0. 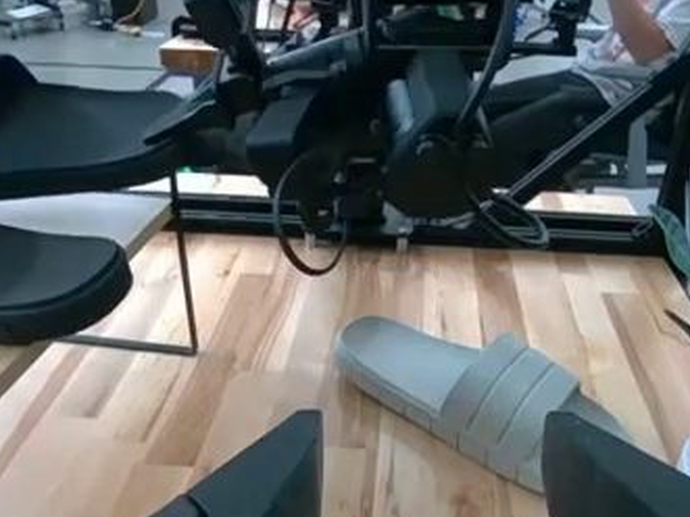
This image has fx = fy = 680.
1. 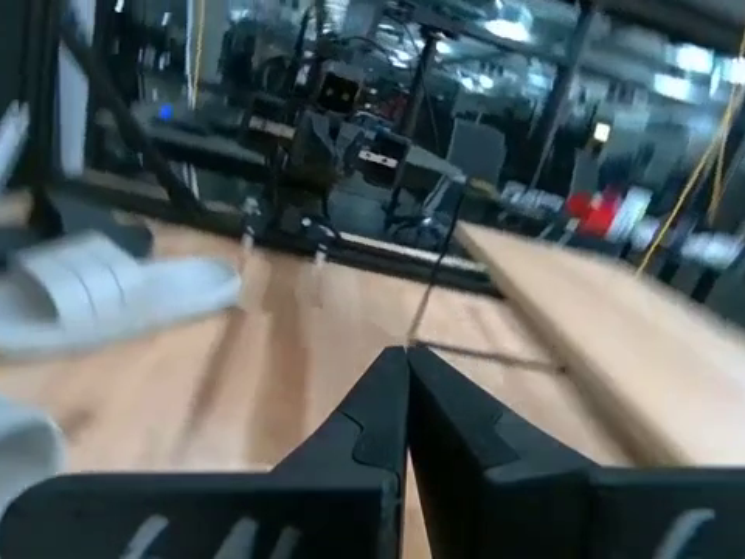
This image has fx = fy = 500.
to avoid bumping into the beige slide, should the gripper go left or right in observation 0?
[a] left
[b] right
a

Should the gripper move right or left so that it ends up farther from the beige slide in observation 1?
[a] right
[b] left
a

